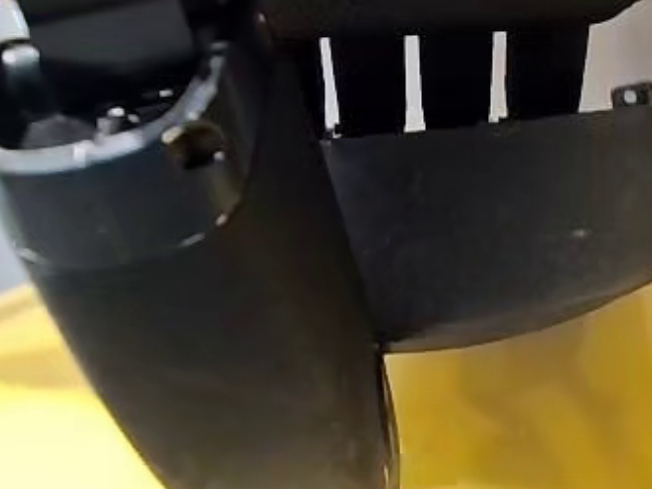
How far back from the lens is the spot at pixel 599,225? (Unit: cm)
Depth: 8.8 centimeters.
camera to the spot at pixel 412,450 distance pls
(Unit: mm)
156 millimeters, roughly.
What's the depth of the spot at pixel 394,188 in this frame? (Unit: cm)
I'd say 8.1 centimeters.
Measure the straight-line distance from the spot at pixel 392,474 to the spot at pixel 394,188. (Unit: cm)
~3.8 centimeters
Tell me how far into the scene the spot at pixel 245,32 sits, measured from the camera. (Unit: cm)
Somewhere near 5.6 centimeters.
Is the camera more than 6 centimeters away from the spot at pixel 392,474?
yes
